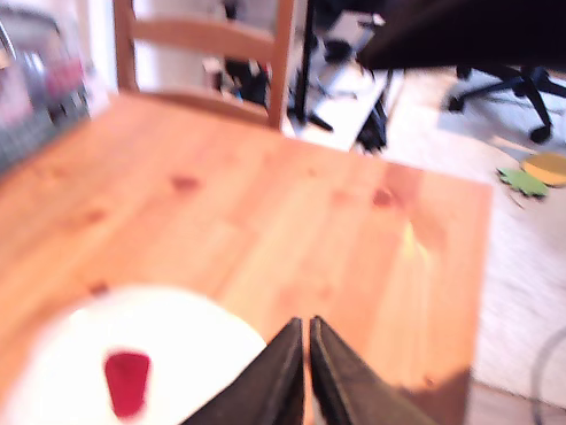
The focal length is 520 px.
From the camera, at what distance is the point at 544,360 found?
133.7 cm

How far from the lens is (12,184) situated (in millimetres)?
586

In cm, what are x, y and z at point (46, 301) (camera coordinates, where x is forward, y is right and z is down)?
(46.1, -20.8, 7.9)

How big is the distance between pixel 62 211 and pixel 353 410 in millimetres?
531

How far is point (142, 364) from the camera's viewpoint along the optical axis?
291 millimetres

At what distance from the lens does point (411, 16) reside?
0.198 metres

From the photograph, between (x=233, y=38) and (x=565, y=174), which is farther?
(x=565, y=174)

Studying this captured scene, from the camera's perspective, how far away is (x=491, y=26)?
196mm

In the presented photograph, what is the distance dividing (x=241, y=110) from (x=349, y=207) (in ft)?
1.104

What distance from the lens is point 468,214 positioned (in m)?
0.598

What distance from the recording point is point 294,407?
0.108 metres

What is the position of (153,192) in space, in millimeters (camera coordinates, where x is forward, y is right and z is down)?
(592, -147, -23)

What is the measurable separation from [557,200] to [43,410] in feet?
6.415

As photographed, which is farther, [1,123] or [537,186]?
[537,186]

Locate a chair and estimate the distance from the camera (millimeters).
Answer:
(206, 24), 832 millimeters

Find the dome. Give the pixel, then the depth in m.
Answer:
[131,398], 0.299 m

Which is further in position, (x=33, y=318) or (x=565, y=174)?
(x=565, y=174)

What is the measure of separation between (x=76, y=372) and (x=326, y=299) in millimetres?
223

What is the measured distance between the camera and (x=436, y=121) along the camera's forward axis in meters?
2.315
